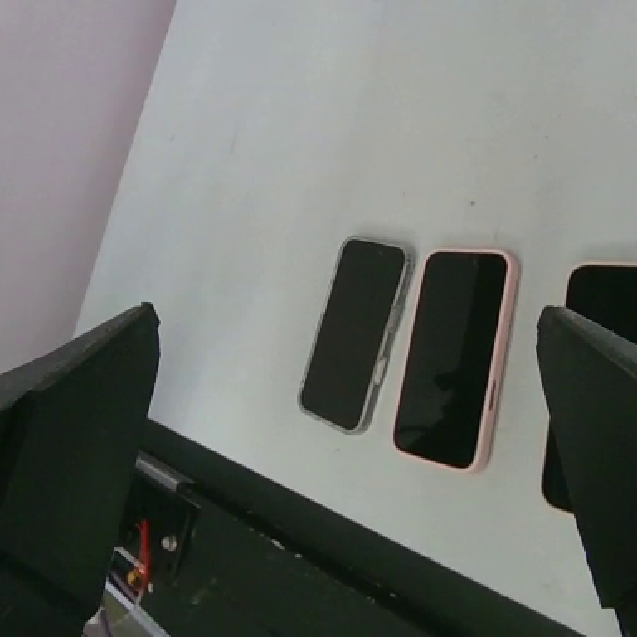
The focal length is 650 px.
How long would the phone near (458, 339) be if I held it up to a ruler? No need to be exact. Answer in a sentence.

The length of the phone near (458, 339) is about 147 millimetres.

Please report the distance between the lens and the pink case near (485, 438). No need to be exact. Answer in a sentence.

From the viewpoint of this photo, the pink case near (485, 438) is 413 millimetres away.

